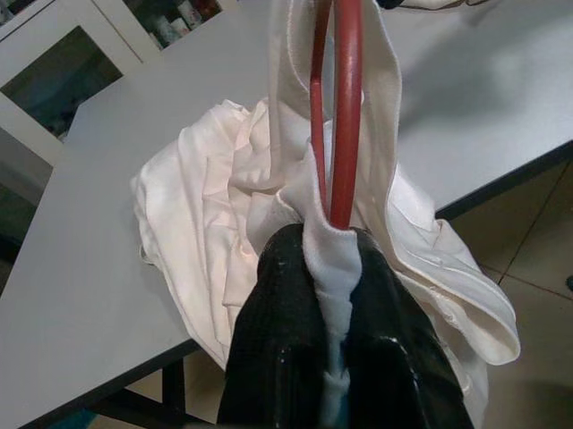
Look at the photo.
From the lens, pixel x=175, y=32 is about 106.1 cm away.
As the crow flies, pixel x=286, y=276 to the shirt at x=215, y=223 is 24.7 cm.
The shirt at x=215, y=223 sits 30.3 cm from the camera.
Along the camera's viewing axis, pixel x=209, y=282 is 27.6 cm out.
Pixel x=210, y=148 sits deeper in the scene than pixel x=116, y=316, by 5.2 cm.
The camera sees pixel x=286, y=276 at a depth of 6.3 cm.
